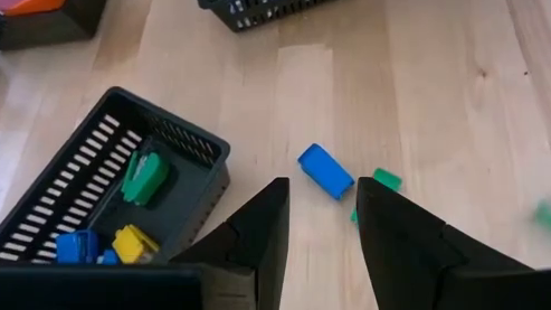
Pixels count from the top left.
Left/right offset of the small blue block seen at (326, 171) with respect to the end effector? 15 millimetres right
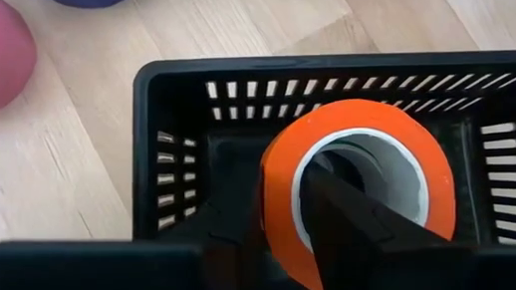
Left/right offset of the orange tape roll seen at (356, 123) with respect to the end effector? 18 millimetres right
